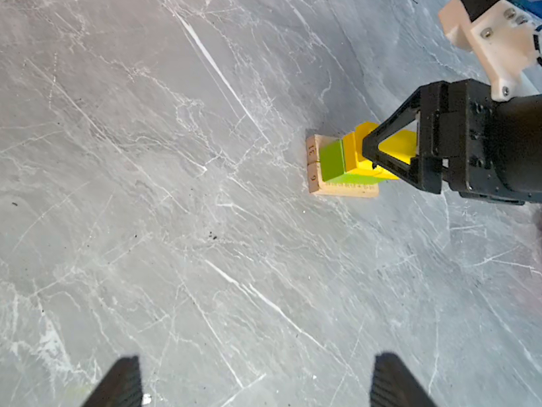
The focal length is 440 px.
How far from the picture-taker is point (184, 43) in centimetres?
36.5

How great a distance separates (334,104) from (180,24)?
0.173 metres

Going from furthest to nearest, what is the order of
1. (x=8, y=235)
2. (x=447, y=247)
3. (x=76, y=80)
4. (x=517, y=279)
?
(x=517, y=279) → (x=447, y=247) → (x=76, y=80) → (x=8, y=235)

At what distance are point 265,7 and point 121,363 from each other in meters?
0.392

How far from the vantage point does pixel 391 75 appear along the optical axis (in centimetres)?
50.8

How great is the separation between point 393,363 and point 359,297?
331 mm

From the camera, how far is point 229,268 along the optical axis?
0.353 m

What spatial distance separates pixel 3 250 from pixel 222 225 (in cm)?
14.9

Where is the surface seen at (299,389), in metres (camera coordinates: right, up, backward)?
(0.021, -0.130, -0.368)

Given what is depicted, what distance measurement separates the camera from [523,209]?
0.602 meters

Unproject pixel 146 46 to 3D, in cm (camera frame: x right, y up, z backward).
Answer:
(-10.2, 12.0, -34.5)

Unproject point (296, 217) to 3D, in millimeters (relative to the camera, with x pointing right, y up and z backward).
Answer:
(21, -9, -396)

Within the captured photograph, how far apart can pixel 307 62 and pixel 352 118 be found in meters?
0.073

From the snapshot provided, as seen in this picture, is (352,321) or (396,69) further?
(396,69)

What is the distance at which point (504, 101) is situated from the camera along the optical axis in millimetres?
285

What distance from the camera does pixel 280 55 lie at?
422 millimetres

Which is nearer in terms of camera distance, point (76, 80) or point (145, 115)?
point (76, 80)

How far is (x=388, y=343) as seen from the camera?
1.402 ft

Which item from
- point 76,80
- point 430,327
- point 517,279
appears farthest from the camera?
point 517,279

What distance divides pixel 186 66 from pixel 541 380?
0.504 metres

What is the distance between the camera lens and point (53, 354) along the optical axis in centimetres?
28.0

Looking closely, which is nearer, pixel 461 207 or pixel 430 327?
pixel 430 327

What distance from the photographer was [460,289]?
0.497 meters
